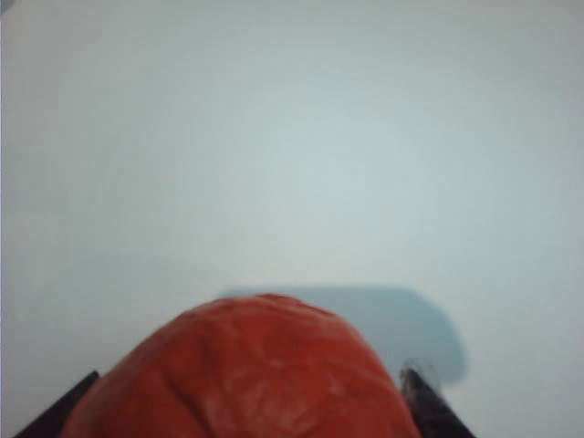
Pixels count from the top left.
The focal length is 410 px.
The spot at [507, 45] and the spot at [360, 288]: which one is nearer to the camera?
the spot at [360, 288]
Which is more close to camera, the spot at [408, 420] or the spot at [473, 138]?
the spot at [408, 420]
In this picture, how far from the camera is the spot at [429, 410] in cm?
8.4 cm
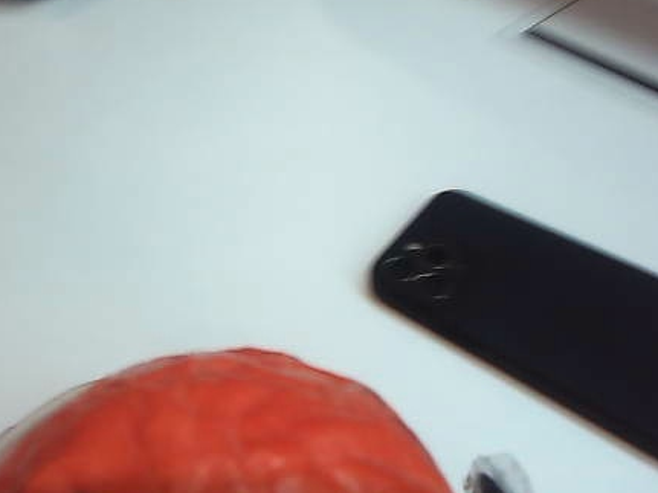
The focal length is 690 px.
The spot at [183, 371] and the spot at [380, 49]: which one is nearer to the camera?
the spot at [183, 371]
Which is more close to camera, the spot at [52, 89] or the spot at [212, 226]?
the spot at [212, 226]
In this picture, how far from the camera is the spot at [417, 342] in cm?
32.5 cm
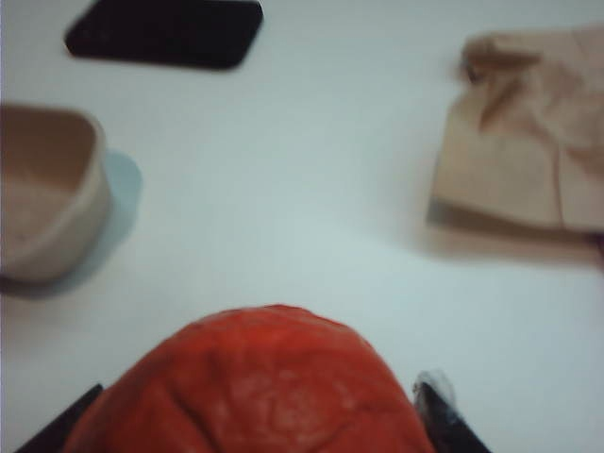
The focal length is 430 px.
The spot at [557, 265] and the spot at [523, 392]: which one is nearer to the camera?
the spot at [523, 392]
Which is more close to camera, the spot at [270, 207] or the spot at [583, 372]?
the spot at [583, 372]
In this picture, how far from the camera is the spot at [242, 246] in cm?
26.1 cm
